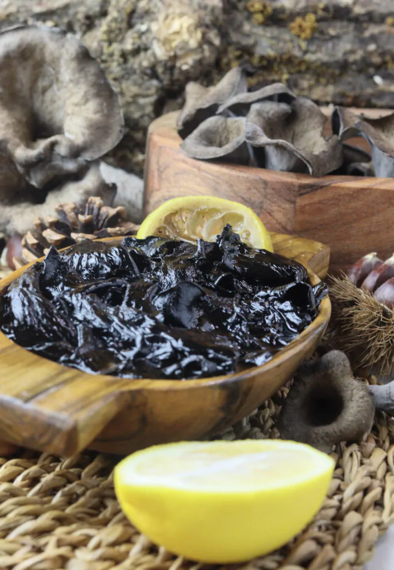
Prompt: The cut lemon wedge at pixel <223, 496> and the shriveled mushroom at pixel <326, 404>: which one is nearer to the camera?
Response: The cut lemon wedge.

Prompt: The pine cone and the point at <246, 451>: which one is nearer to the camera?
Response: The point at <246, 451>.

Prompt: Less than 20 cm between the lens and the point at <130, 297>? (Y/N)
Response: N.

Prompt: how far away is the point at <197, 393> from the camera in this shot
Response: 28.7 cm.

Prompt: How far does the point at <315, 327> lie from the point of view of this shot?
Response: 32.2 cm.

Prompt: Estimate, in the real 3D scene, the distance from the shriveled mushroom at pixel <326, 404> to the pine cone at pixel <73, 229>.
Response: 18.3 cm.

